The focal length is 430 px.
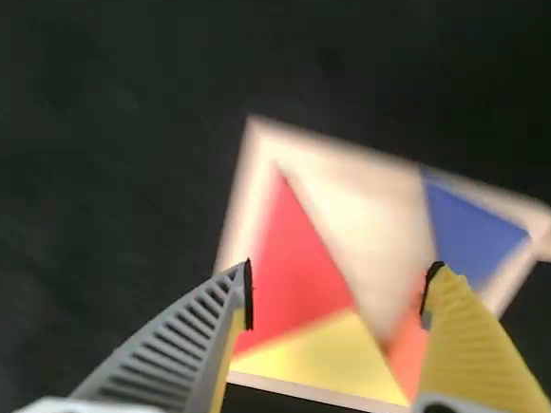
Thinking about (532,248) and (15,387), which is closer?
(532,248)

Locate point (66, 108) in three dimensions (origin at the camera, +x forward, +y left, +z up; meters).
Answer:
(0.167, 0.080, 0.037)

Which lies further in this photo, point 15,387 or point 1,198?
point 15,387

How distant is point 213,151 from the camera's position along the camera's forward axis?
0.174m

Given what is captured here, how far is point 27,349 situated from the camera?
216mm

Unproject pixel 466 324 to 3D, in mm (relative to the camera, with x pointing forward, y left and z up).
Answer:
(100, -45, -28)

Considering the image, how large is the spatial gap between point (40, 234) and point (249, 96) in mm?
110

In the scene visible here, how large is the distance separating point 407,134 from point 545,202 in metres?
0.069

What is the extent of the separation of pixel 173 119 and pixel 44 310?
0.116 meters

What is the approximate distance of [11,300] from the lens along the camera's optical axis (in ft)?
0.669

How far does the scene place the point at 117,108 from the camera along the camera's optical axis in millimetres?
167

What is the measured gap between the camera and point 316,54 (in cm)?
15.8

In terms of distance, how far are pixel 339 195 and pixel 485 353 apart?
0.098 m

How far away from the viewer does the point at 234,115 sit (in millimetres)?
167

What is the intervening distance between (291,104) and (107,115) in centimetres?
7.1

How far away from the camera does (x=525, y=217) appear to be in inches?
7.24

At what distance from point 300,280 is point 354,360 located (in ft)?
0.182

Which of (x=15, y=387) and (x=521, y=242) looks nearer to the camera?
(x=521, y=242)

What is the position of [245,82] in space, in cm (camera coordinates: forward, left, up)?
(16.2, 1.1, 4.7)

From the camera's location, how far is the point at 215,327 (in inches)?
4.00

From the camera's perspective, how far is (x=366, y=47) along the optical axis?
15.7cm
